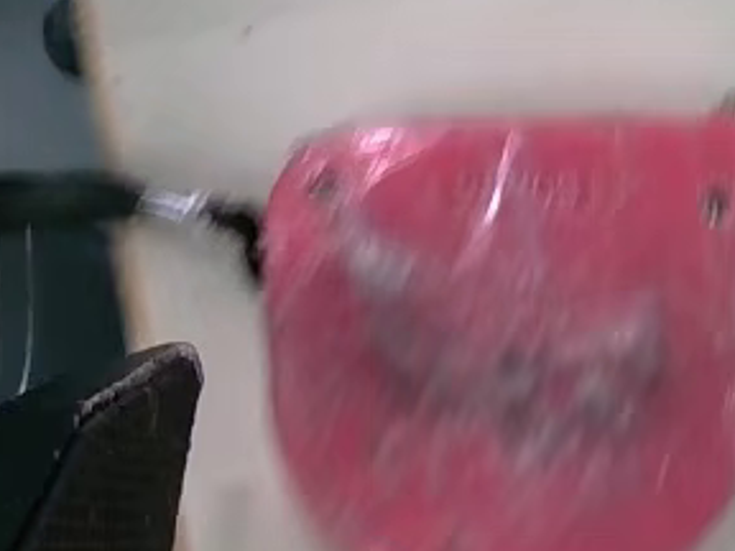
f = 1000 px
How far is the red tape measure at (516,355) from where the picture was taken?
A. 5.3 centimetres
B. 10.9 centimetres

B. 10.9 centimetres

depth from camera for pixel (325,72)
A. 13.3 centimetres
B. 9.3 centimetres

A. 13.3 centimetres

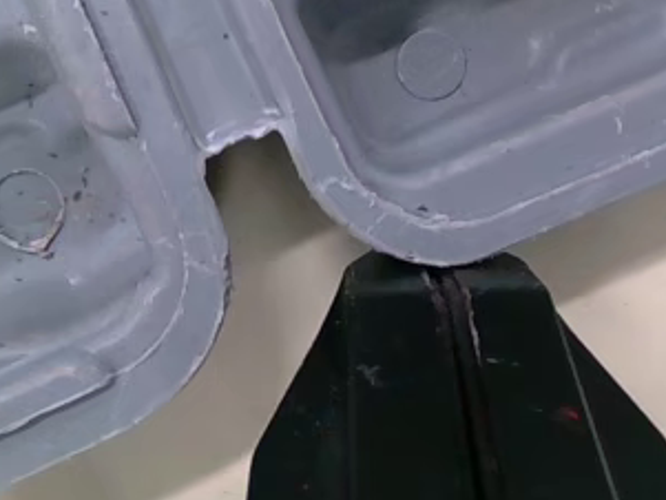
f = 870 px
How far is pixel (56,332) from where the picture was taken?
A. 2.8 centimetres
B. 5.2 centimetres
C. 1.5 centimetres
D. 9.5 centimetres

D. 9.5 centimetres

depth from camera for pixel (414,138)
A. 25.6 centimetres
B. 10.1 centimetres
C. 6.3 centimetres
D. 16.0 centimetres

B. 10.1 centimetres

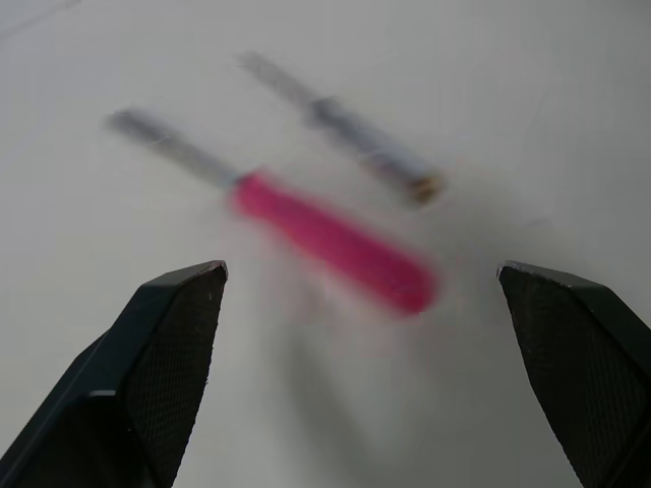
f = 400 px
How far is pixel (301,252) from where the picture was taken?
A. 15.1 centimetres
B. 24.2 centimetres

A. 15.1 centimetres

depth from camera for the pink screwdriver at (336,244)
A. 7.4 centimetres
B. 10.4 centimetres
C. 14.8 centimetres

C. 14.8 centimetres

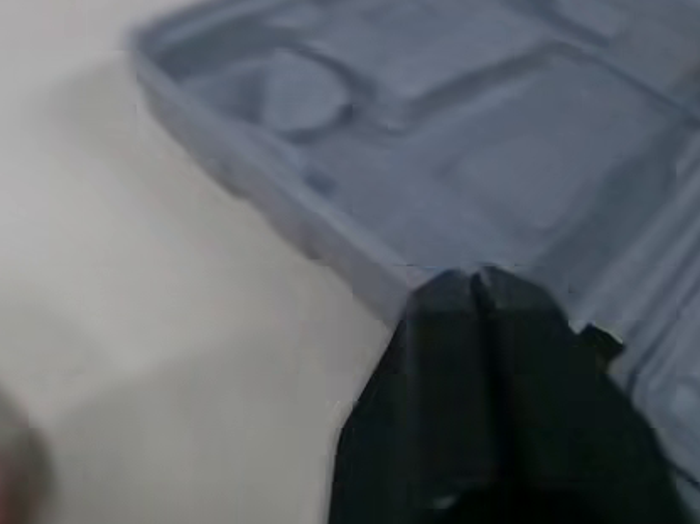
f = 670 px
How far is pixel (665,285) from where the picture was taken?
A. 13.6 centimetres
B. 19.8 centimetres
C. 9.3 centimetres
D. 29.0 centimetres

A. 13.6 centimetres

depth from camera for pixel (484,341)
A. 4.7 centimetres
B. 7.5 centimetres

B. 7.5 centimetres

